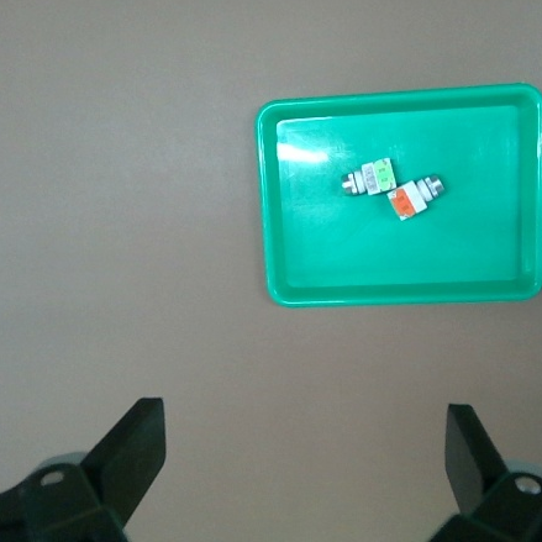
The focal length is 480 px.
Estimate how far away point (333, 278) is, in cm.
61.5
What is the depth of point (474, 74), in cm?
56.4
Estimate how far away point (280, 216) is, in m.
0.60
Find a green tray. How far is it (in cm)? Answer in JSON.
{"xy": [338, 248], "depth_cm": 60.8}
